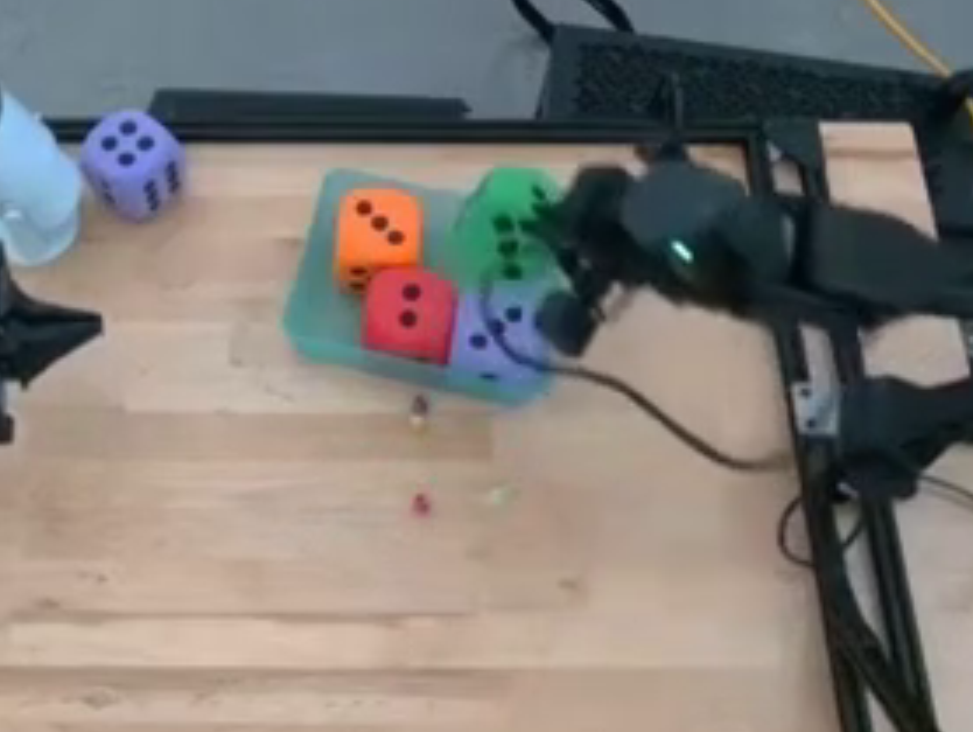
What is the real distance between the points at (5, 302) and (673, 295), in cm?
52.3
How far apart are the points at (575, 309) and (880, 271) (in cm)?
19.5
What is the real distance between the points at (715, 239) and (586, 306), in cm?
14.2
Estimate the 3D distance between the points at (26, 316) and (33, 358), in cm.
3.5
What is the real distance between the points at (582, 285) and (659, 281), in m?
0.06
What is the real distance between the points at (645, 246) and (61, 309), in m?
0.47
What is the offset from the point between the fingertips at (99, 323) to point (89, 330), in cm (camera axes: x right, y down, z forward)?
-0.6, 0.5, -1.3
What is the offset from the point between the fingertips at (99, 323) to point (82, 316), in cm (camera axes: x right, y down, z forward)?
-1.3, -0.6, -0.5
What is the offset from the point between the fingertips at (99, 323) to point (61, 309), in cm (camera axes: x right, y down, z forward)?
-3.1, -1.2, -0.5
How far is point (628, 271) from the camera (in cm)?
78.8
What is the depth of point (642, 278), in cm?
78.2
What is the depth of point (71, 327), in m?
0.91
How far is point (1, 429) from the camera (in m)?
0.85
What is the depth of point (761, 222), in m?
0.67
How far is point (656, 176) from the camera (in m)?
0.82
